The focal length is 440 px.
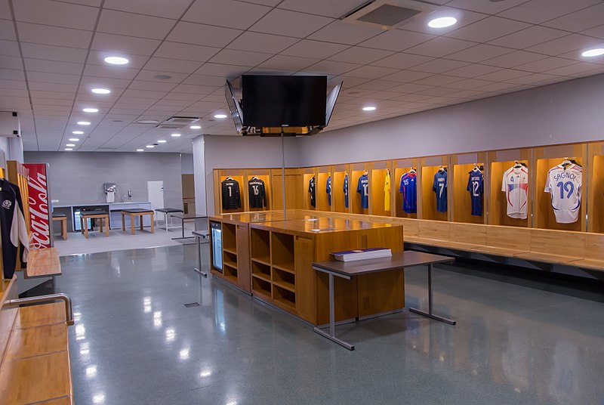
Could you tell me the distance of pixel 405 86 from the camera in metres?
6.17

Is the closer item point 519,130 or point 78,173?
point 519,130

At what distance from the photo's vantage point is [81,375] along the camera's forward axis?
357 cm

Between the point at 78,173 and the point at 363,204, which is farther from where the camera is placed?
the point at 78,173

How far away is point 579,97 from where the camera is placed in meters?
6.00

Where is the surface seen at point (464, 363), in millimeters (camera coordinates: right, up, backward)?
(1347, -1328, -3621)

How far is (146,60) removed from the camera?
454 cm

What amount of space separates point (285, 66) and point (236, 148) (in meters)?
6.37

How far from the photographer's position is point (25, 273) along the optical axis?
5.31 meters

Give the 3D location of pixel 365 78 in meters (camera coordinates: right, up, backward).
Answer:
(0.82, 1.59, -5.65)

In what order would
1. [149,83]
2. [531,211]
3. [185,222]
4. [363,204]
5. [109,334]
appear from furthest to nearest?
[185,222], [363,204], [531,211], [149,83], [109,334]

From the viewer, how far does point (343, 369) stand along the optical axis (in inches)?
141

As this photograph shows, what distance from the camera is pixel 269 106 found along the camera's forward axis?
540cm

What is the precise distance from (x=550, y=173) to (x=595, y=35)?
8.64 feet

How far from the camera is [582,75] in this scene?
5.84 metres

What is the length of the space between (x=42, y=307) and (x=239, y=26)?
308 cm

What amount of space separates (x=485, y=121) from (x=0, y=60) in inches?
265

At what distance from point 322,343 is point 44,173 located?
6.31 meters

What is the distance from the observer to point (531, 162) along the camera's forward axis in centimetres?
664

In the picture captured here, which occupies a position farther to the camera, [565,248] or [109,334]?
[565,248]

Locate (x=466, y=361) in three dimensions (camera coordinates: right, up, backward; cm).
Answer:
(137, -133, -365)

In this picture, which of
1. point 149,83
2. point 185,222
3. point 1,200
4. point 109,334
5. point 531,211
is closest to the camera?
point 1,200

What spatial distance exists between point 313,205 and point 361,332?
7.31 meters
